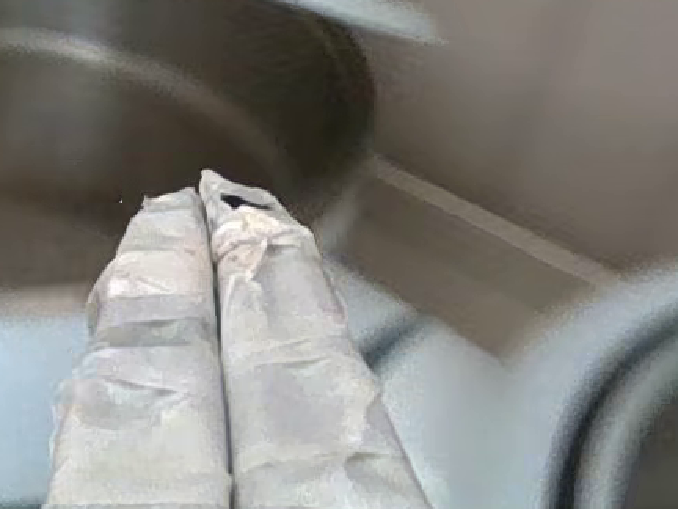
Which one's nearer, point (413,62) or point (33,426)? point (33,426)
depth of point (157,126)
Give it in cm. 51.2
Tell me the depth offset from point (670,459) to point (11,175). Give it in cm. 17.6
Is point (0,377) farther from the camera than point (509,3), or is it the other way around? point (509,3)
How far off is point (413,62) from point (0,377) (cm)? 30.6
What is the Euclidean distance between point (509,3) and point (670,459) (cm)? 25.5
How far would I have to move to get from point (33,426) to point (157,126) in a straight line (cm)? 23.1
